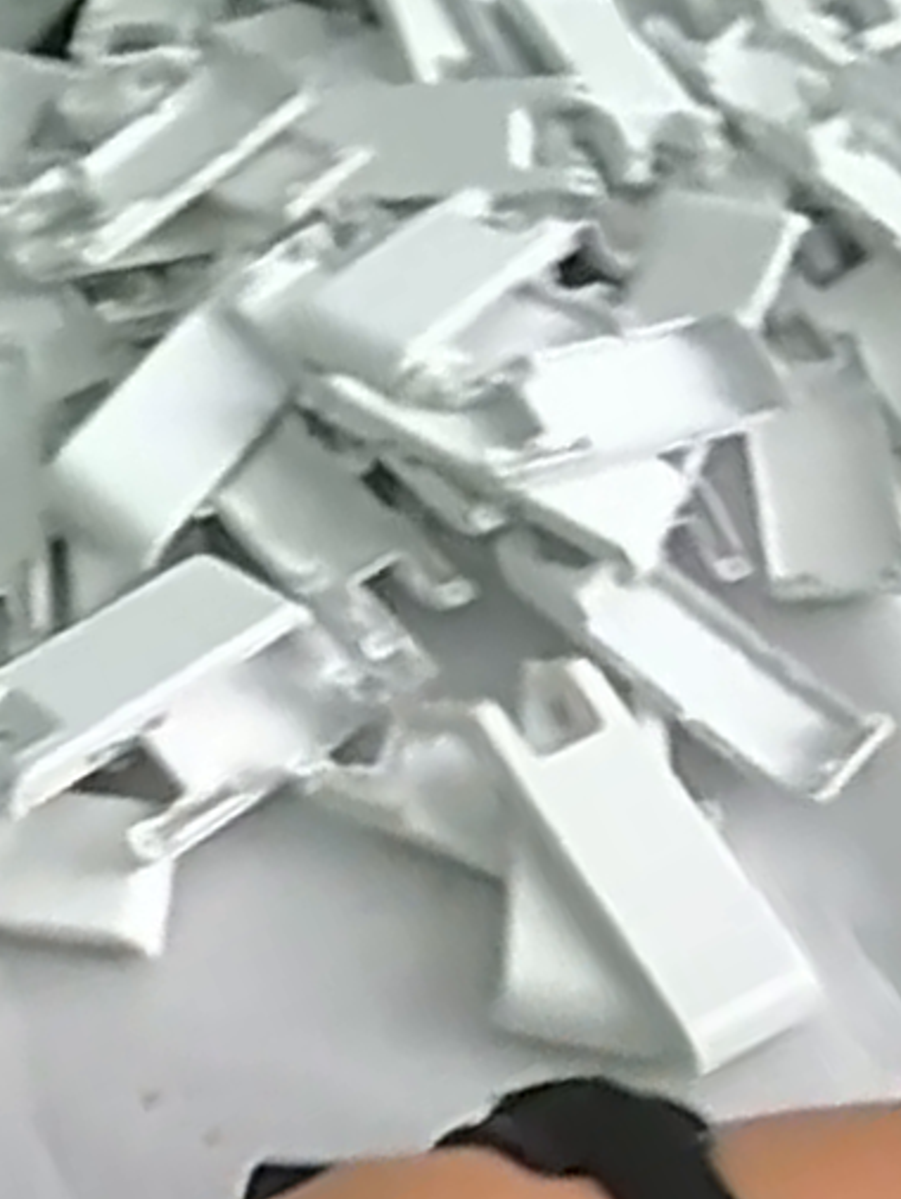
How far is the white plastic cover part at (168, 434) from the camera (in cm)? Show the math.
Edge pixels: (252, 338), (75, 535)
Physical span ≈ 7.6 cm
Span in pixels = √((252 - 75)² + (535 - 338)²) = 265 px
Focal length ≈ 1870 px
Distance = focal length · physical span / span in pixels = 1870 · 7.6 / 265 = 53.6 cm
